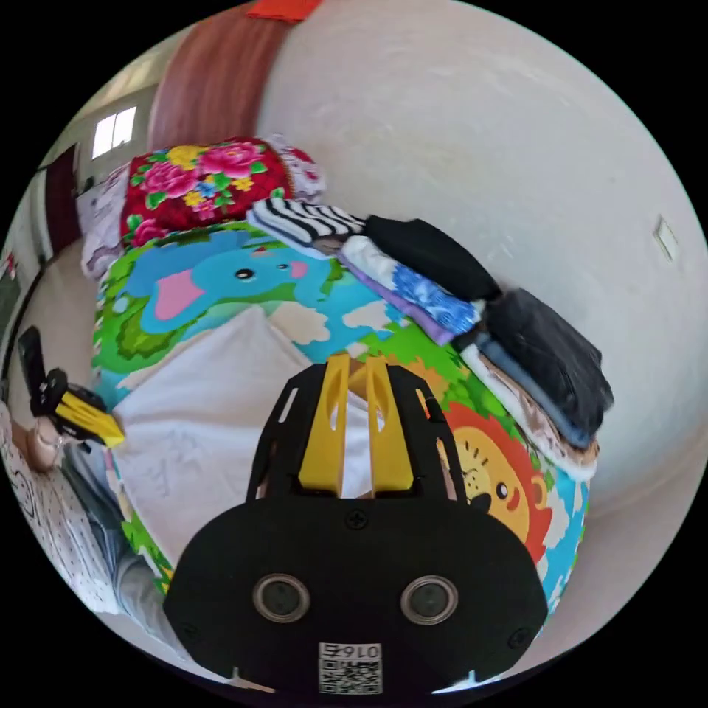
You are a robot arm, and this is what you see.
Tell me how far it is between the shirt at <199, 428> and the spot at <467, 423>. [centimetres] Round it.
42 centimetres.

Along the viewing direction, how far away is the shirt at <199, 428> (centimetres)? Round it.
21 centimetres.

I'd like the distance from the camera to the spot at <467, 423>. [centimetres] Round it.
34 centimetres.

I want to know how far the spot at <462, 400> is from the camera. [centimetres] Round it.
37 centimetres.

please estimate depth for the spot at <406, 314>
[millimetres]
498 millimetres.

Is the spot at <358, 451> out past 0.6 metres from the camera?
No.

